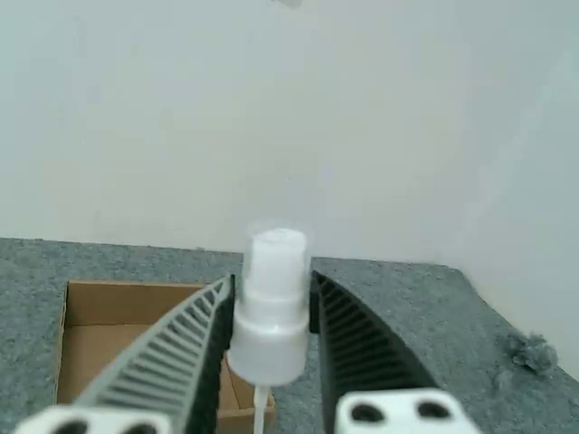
What's the front-to-back distance from the spot at (358, 52) to the spot at (314, 221), relative to the camera?
Roughly 0.134m.

How far is the box at pixel (99, 344) from me, looking through this camera?
Somewhere near 0.391m.

I wonder if the spot at (342, 364) is further away from the camera than the spot at (173, 64). Return a boolean.
false

Please tell me the depth of the spot at (349, 144) as seen from the camera.
Its depth is about 0.570m.

How far away does the spot at (80, 275) sit from the point where this was shot?
0.478m.

